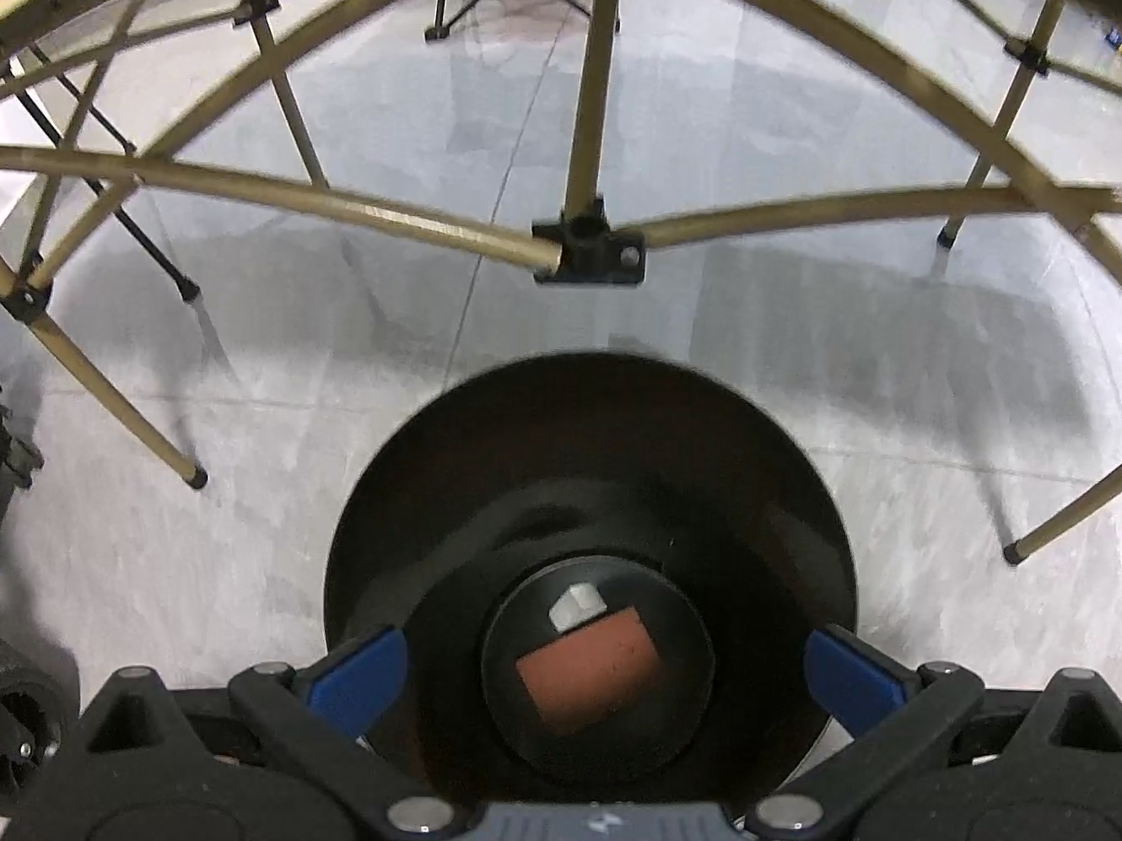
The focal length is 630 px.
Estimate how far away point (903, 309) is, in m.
0.640
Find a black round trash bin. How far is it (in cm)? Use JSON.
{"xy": [789, 454], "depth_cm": 26.4}
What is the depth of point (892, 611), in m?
0.503
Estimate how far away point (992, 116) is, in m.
0.851
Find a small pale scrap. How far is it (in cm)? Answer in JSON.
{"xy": [575, 607], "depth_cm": 49.6}
